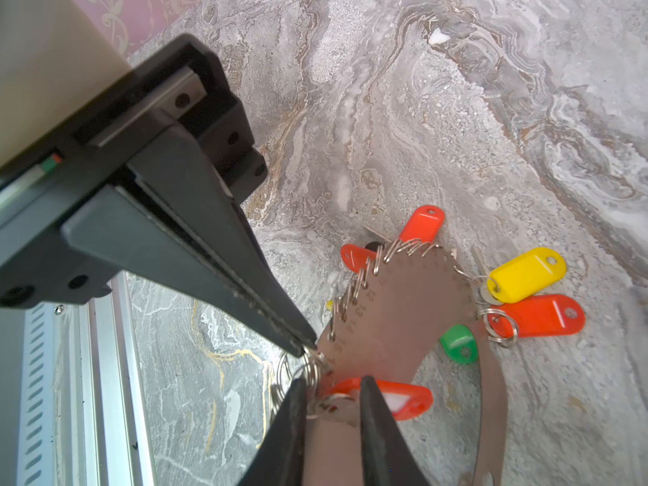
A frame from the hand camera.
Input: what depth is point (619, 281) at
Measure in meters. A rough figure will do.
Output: The depth is 0.16 m.
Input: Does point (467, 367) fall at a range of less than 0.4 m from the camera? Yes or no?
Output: Yes
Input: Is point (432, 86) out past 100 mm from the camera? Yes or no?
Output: Yes
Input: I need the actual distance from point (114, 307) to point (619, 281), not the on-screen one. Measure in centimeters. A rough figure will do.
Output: Approximately 40 cm.
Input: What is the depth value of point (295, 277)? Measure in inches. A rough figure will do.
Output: Somewhere near 9 in.
